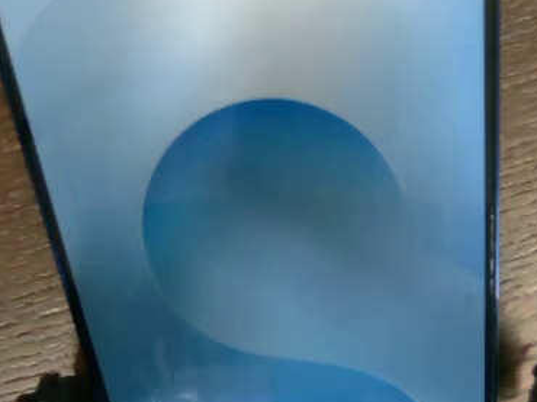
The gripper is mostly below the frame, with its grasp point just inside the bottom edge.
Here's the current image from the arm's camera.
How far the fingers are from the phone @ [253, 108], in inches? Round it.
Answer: About 2 in
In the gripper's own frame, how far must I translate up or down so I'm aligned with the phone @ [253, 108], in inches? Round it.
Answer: Up by 2 in
